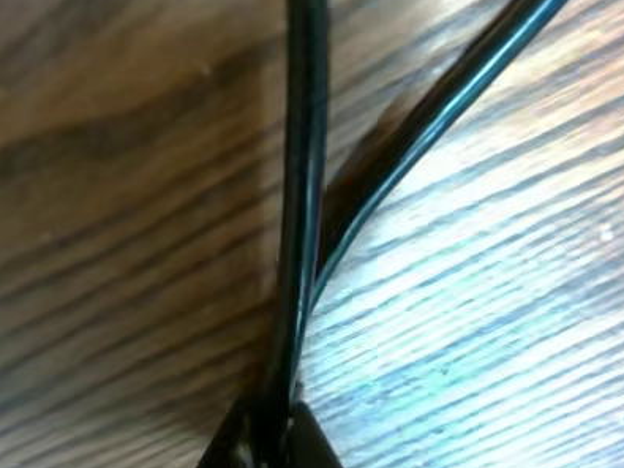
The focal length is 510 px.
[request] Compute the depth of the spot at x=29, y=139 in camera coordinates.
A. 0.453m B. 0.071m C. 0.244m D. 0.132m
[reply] B
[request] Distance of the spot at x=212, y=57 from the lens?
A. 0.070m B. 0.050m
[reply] A
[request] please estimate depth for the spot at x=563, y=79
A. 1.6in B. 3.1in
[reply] B
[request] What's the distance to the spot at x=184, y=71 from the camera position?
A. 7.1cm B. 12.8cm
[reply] A
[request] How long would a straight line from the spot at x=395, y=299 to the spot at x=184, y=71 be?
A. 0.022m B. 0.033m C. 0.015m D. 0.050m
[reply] D
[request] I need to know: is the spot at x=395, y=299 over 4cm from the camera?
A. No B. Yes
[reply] B
